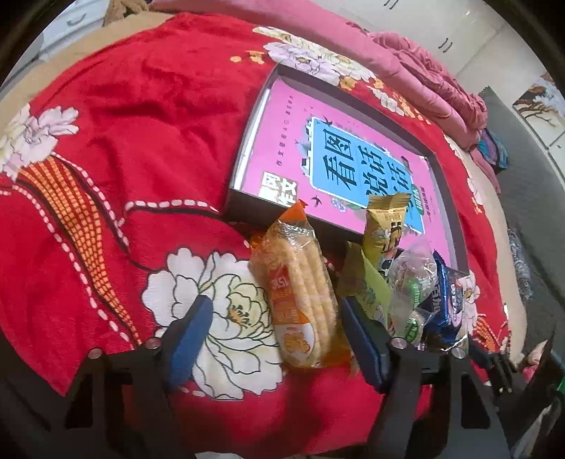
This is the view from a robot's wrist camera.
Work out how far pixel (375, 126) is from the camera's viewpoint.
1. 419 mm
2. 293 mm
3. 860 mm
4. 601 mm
2
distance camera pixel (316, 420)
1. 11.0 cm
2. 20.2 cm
1
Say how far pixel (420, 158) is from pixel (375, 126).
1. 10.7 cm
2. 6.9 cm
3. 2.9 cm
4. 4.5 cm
1
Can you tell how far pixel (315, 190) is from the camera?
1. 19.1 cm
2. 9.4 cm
1
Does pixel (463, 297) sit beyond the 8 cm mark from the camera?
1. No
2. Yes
2
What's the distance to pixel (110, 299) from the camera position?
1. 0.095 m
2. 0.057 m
1
